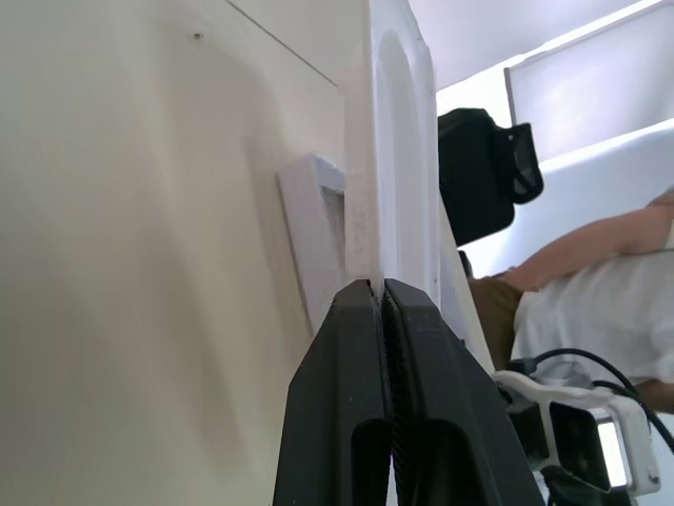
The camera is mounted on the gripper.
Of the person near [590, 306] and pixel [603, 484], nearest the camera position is pixel [603, 484].
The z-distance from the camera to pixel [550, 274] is 37.7 inches.
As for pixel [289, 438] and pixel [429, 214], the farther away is pixel [429, 214].
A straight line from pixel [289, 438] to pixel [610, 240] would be 42.4 inches long.
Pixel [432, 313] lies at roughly 3.0 inches from the camera.
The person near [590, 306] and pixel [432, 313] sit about 40.0 inches from each other.
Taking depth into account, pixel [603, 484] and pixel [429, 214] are 7.2 inches apart.
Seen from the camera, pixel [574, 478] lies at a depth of 9.6 inches.
